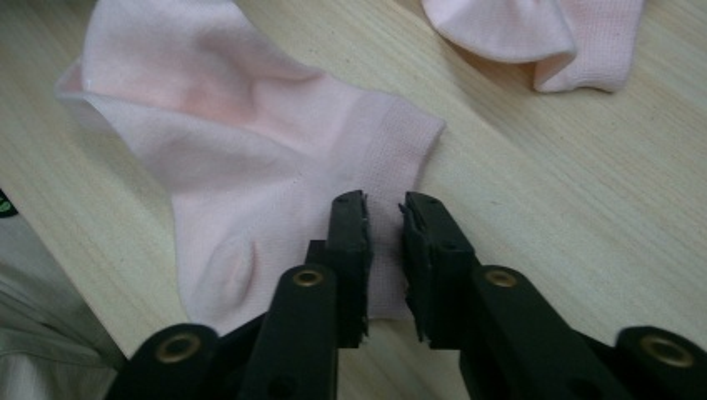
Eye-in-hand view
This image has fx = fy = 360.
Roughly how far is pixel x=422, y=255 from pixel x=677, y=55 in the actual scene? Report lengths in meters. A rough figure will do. 0.13 m.
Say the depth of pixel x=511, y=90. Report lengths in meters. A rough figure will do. 0.13 m.
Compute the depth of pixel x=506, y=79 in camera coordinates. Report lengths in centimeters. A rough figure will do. 13 cm.
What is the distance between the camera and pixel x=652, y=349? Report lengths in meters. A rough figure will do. 0.05 m.
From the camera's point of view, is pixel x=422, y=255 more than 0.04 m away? Yes.
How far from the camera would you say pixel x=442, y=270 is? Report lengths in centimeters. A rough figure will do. 7 cm.
